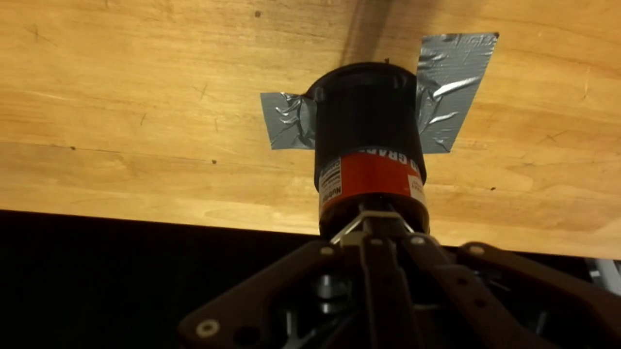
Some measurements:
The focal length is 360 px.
1. Which one is closer to the lens, the spot at pixel (324,276) or the spot at pixel (321,180), in this image?
spot at pixel (324,276)
2. Please tell me the depth of the spot at pixel (401,97) as seen from the camera. I need it in millimetres. Number only.
255
3. How far away does the black holder located at (366,120) sit from the point where this was shot in millimetres? Number only.
236
4. Estimate the camera's range to the spot at pixel (421,69). I need it in millimetres. Number only.
252
5. Which is nearer to the camera, would you say: the spot at pixel (555,134) or the spot at pixel (502,55)?
spot at pixel (502,55)
